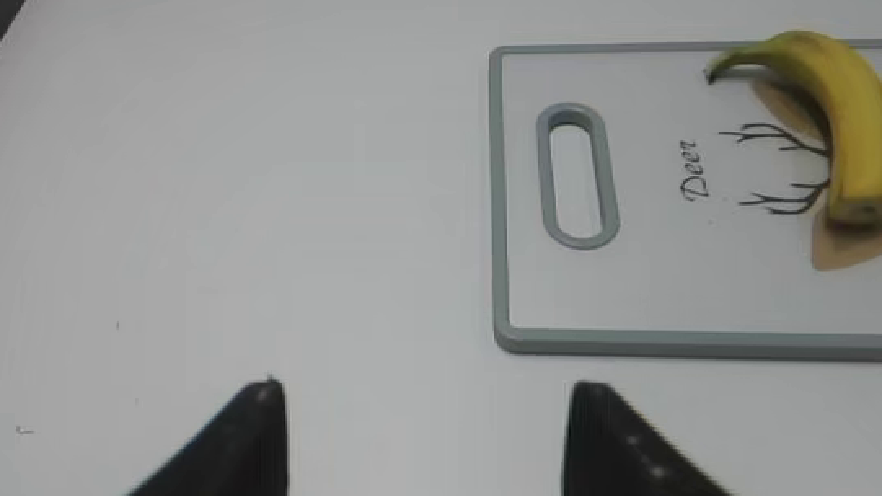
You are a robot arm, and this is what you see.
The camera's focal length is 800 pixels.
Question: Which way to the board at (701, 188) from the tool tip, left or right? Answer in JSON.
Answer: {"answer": "right"}

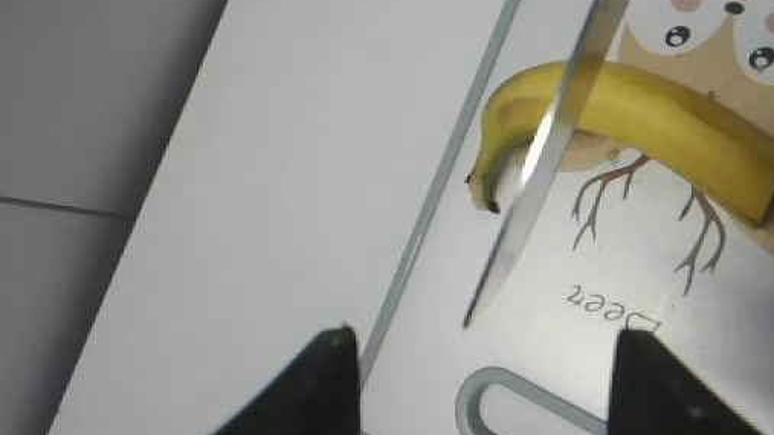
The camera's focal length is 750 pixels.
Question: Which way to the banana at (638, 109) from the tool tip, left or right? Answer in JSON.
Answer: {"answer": "right"}

